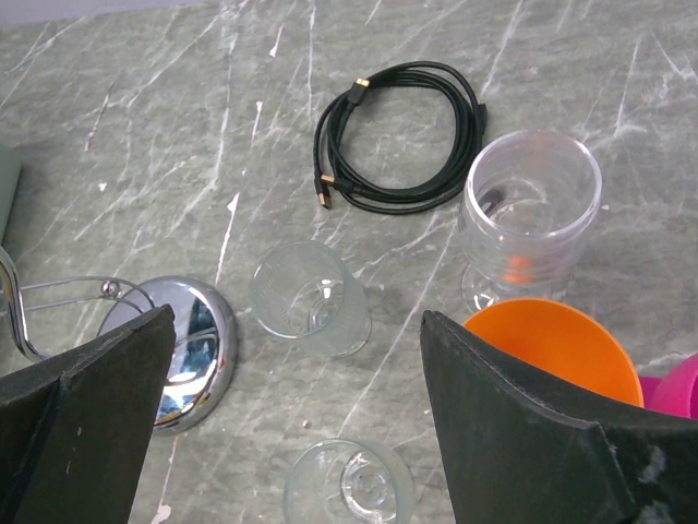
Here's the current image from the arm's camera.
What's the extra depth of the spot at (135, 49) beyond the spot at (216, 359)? 0.188 metres.
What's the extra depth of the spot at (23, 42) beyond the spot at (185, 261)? 0.191 metres.
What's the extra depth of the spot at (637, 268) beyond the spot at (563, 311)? 0.156 metres.
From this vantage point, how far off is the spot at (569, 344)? 0.233 metres.
